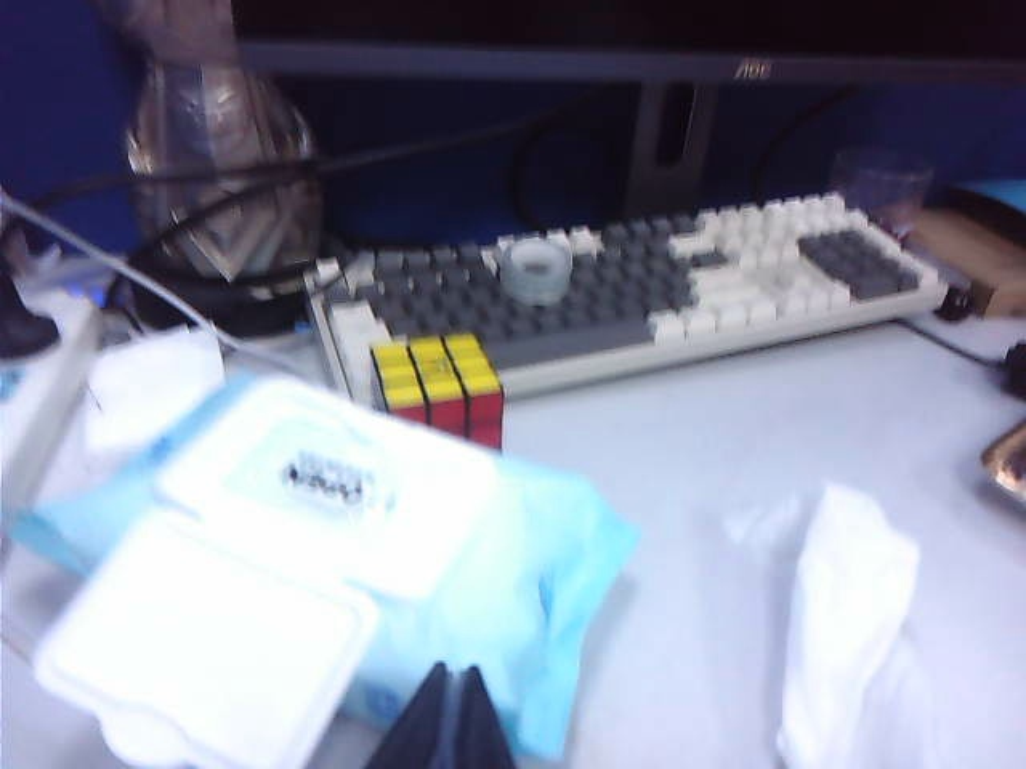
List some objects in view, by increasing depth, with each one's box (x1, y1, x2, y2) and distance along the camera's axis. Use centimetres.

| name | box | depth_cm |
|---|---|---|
| blue wet wipes pack | [14, 378, 636, 759] | 26.2 |
| crumpled white tissue | [778, 485, 919, 769] | 29.4 |
| rubik's cube | [372, 335, 503, 449] | 35.1 |
| white paper piece | [85, 327, 224, 468] | 42.2 |
| computer monitor | [234, 0, 1026, 215] | 43.9 |
| tape roll | [499, 237, 572, 306] | 47.8 |
| computer keyboard | [306, 194, 946, 402] | 48.4 |
| clear plastic cup | [829, 147, 933, 240] | 58.1 |

